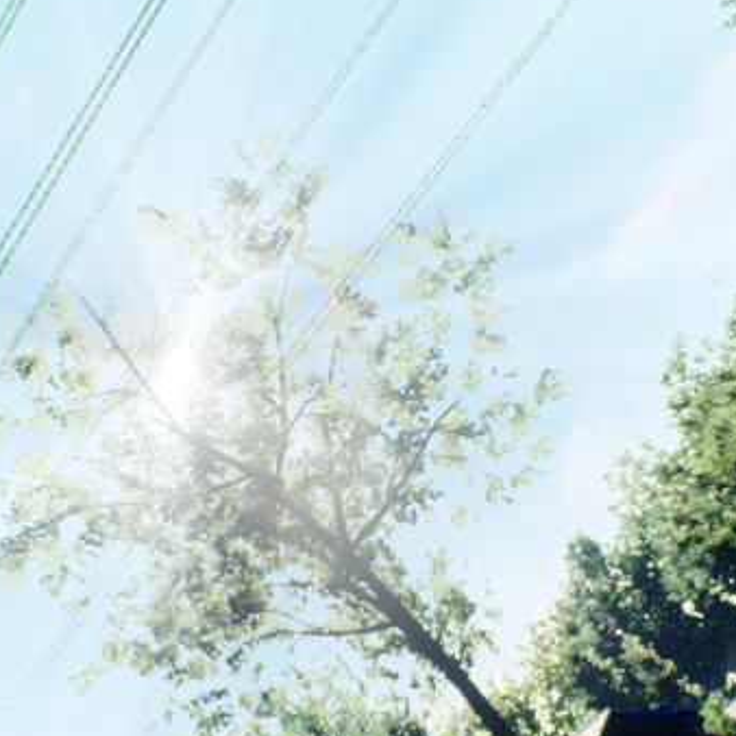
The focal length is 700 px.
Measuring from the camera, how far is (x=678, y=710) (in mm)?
34814

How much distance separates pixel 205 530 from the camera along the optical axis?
19822 millimetres

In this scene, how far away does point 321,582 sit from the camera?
24143 millimetres

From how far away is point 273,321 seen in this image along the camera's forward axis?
1976 centimetres

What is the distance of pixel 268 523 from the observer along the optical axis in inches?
785

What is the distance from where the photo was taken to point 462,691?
63.0 feet

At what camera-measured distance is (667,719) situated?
1366 inches

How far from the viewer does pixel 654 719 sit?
112 feet

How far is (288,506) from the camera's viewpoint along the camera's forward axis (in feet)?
66.9
